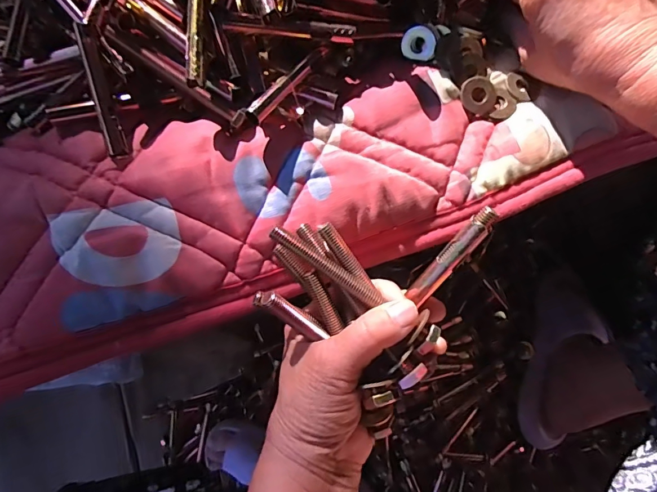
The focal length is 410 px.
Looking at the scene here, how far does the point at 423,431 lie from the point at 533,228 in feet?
1.257

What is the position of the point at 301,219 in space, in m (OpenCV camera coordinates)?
(-0.018, -0.017, 0.260)

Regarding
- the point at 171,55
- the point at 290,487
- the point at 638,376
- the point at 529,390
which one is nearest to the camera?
the point at 290,487

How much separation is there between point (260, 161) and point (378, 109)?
0.284ft

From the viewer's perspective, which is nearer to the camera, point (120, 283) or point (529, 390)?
point (120, 283)

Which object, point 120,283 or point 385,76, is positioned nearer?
point 120,283

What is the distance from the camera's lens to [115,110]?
10.15 inches

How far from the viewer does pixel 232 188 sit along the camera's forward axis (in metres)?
0.255

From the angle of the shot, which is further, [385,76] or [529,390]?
[529,390]

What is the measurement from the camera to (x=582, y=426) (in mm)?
492

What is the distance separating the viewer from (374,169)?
264 mm

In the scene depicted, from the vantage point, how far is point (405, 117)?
273mm

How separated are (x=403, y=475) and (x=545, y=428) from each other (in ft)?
0.624

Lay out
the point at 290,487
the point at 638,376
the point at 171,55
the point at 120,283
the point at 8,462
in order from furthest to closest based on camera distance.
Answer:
the point at 8,462 → the point at 638,376 → the point at 171,55 → the point at 120,283 → the point at 290,487

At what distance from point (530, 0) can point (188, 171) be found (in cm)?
23.6

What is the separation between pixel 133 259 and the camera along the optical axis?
24.0cm

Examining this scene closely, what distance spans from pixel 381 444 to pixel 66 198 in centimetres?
47.5

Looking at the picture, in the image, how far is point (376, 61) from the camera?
0.295m

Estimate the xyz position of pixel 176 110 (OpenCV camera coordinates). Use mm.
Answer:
(-102, -91, 272)

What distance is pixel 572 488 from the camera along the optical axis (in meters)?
0.530

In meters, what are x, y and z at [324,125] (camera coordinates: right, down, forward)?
(-0.003, -0.080, 0.270)

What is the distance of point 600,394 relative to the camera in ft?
1.590

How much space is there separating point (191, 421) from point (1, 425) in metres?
0.286
